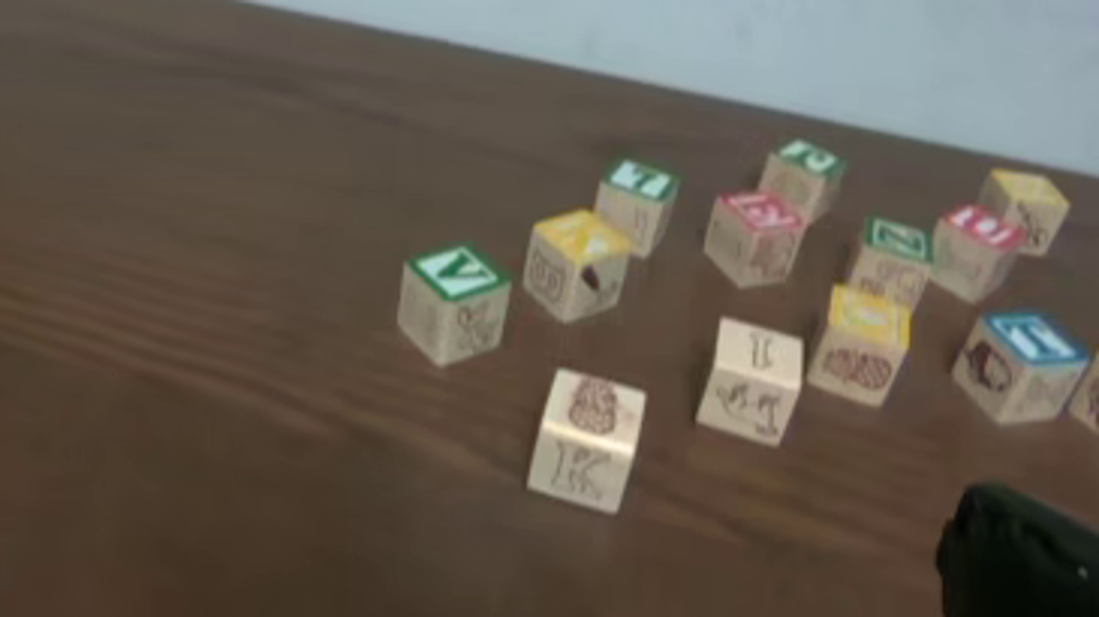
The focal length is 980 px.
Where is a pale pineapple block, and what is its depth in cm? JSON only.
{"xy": [865, 329], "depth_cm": 36.7}
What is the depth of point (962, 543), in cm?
9.3
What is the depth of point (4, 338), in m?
0.35
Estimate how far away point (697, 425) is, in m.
0.36
